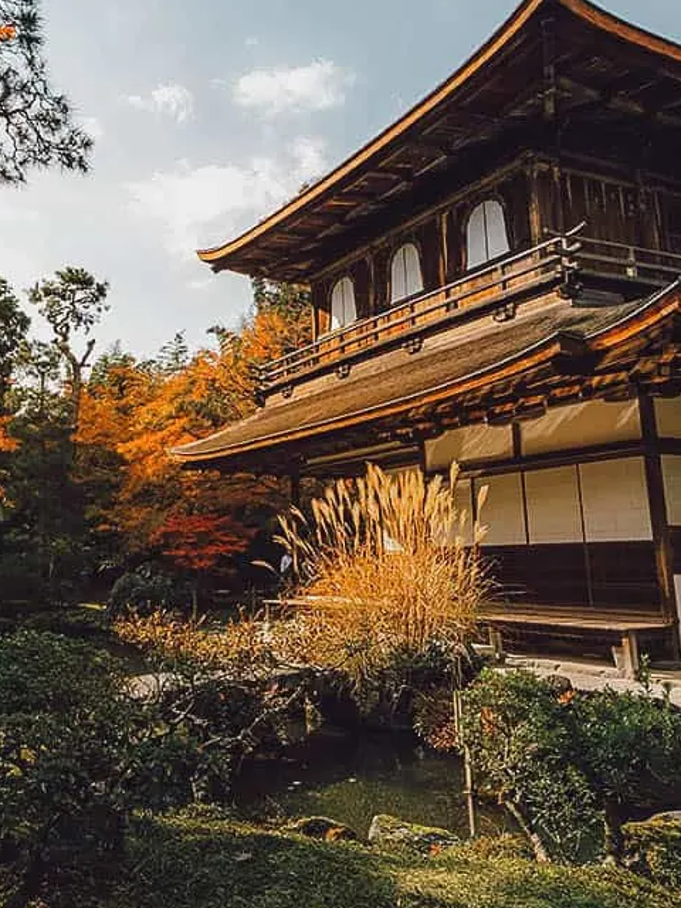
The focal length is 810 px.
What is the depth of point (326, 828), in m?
3.760
